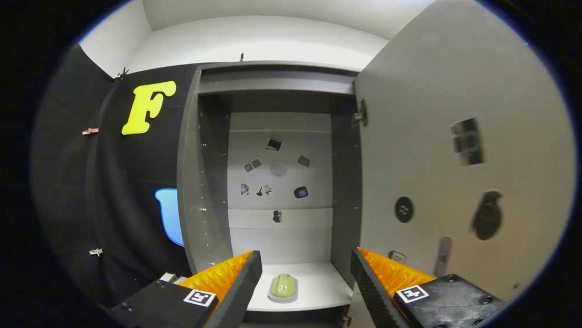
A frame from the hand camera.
**Question:** What margin of depth does the cabinet shelf at 312,298 have over point 409,151 in meters?
**Answer:** 0.142

**Question:** Could you estimate how far the hinge at 361,113 is from the camera in meters?
**Answer:** 0.354

**Question:** Checking: how far is point 288,101 from my camera right now in meters?
**Answer:** 0.527

